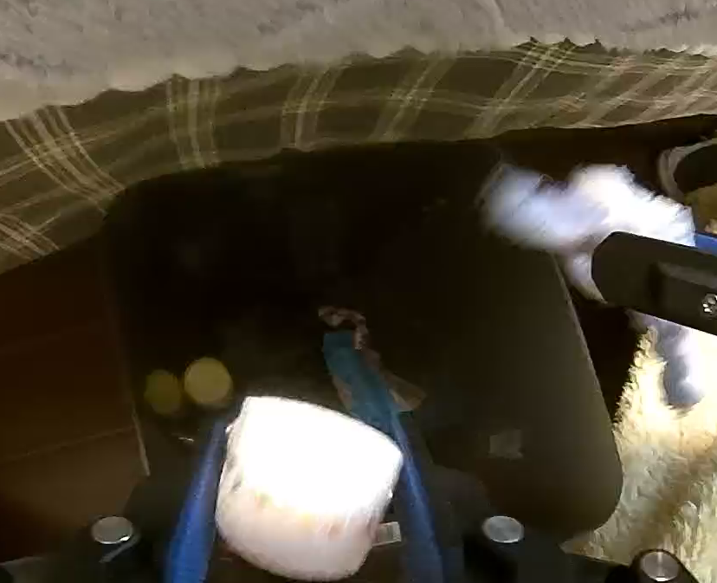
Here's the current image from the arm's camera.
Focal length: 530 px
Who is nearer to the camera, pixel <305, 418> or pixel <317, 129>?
pixel <305, 418>
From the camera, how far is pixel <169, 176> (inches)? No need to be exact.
8 inches
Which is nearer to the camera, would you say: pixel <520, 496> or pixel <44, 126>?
pixel <44, 126>
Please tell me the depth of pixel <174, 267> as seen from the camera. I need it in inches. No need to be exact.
8 inches
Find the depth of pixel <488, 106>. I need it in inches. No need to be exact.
8 inches
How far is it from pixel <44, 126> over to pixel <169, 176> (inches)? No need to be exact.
4 inches
